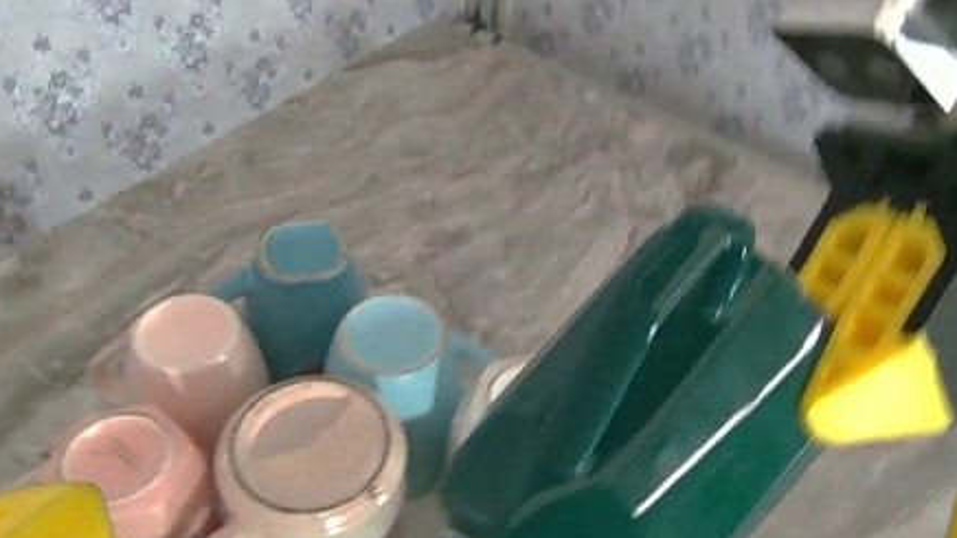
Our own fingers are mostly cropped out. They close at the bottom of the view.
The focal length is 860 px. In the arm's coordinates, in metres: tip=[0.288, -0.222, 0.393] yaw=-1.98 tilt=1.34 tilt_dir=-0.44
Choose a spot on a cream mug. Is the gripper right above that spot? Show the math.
Cream mug: pixel (312, 455)
Where the gripper would land: below the picture
Gap right in the picture: about -0.071 m
Gap up in the picture: about 0.181 m
Picture right, in the arm's axes = (cos(yaw), sin(yaw)) = (cos(-1.98), sin(-1.98)) = (-0.398, -0.917)
Picture up, in the arm's axes = (-sin(yaw), cos(yaw)) = (0.917, -0.398)
Move = gap right * picture right + gap up * picture up = -0.071 * (-0.398, -0.917) + 0.181 * (0.917, -0.398) = (0.194, -0.007) m
Target = tip + move = (0.288, -0.222) + (0.194, -0.007) = (0.482, -0.229) m
Distance to move = sqrt(0.194^2 + (-0.007)^2) = 0.194 m
Lined up (within 0.02 m)? 0.194 >= 0.02, so no
